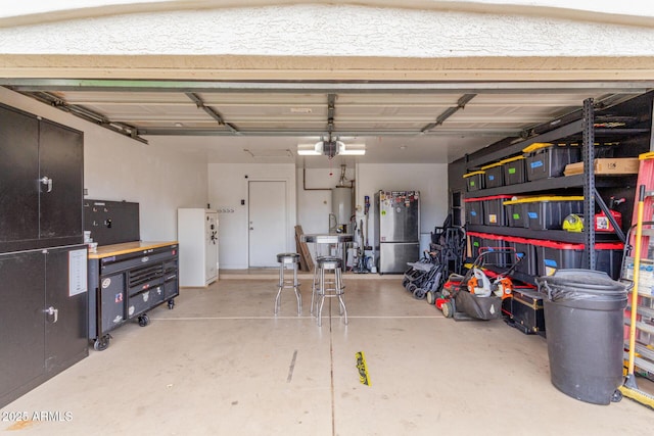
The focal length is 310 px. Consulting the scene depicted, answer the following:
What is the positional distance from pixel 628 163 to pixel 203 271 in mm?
5788

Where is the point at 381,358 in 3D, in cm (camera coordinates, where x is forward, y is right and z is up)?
(278, 50, -128)

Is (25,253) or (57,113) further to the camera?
(57,113)

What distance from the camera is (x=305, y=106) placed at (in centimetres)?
308

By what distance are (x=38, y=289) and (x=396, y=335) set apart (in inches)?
126

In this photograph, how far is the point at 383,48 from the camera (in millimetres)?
1552

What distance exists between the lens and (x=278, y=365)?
2.67 m

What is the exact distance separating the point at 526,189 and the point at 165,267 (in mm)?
4479

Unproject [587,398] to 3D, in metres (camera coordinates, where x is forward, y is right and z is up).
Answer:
(2.12, 1.80, -1.25)

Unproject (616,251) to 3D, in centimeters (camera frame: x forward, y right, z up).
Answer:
(269, 254, -30)

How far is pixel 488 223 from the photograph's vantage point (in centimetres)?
431

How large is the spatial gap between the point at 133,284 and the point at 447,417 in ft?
10.7

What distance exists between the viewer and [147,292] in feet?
12.0

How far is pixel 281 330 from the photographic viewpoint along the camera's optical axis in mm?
3480

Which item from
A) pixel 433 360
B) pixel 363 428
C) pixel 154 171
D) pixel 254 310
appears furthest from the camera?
pixel 154 171

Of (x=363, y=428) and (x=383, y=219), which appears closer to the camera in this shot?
(x=363, y=428)

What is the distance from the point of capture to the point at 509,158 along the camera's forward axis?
3775 millimetres

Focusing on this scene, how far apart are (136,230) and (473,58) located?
4601 mm

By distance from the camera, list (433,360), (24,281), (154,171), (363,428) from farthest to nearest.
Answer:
(154,171) → (433,360) → (24,281) → (363,428)

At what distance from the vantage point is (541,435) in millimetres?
1815

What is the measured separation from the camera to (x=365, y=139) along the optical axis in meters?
4.82

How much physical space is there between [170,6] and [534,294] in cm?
388

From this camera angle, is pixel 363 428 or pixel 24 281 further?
pixel 24 281
